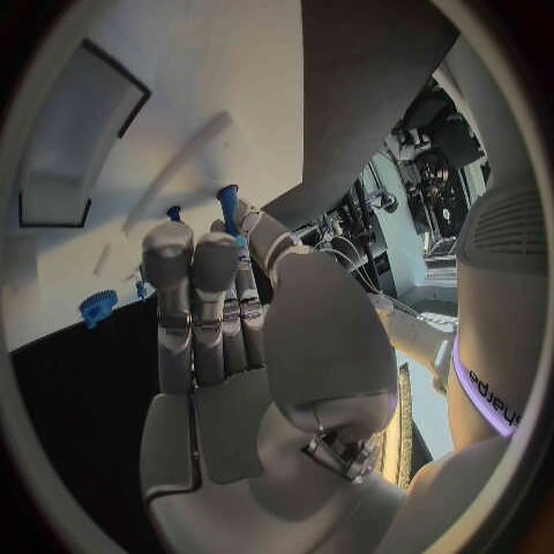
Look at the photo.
### What is the direct line distance between the spot at pixel column 204, row 174 and the small blue peg @ column 226, row 209, in centimeters?
2.9 centimetres.

### Which is farther out, the spot at pixel column 324, row 125 or the spot at pixel column 290, row 196?
The spot at pixel column 290, row 196.

### distance from camera to the spot at pixel column 204, row 174, in centimeters?
10.1 centimetres.

### Looking at this photo, is the spot at pixel column 196, row 156 or the small blue peg @ column 226, row 209 farther from where the picture was taken?
The small blue peg @ column 226, row 209.

### which one is more distant the spot at pixel column 269, row 137 or the spot at pixel column 328, row 148
The spot at pixel column 328, row 148.

### Where along the depth axis is the spot at pixel column 179, row 159, counting from the camera, in centimeters?
7.4 centimetres.

